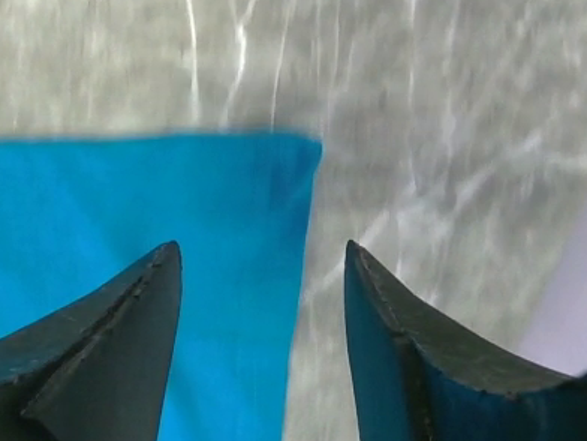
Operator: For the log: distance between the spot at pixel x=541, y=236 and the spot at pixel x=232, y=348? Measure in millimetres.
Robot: 137 mm
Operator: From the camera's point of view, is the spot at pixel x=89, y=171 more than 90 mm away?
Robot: yes
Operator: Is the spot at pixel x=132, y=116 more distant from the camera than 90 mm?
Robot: yes
